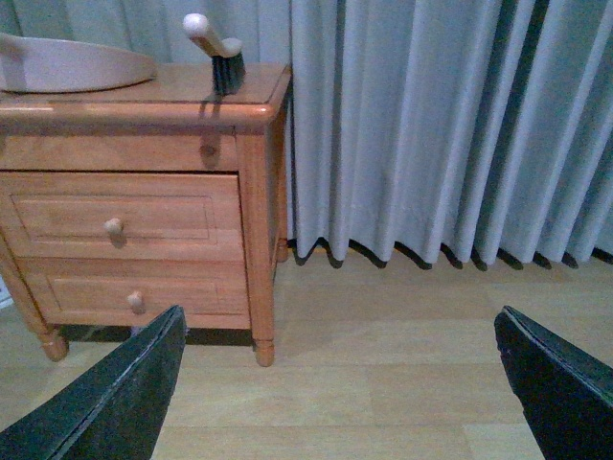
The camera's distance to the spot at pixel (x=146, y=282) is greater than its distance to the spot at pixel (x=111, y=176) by 8.8 cm.
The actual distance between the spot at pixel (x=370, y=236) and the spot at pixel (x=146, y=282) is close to 59.1 cm.
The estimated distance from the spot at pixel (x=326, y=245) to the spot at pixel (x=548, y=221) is 60.0 cm.
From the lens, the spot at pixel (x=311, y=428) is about 64.8 cm away.
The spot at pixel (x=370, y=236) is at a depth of 101.9 cm.
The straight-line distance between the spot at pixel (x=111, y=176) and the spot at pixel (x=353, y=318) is 59.1 cm.
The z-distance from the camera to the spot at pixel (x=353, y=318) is 88.8 cm.
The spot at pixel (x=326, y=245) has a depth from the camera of 117.0 cm.
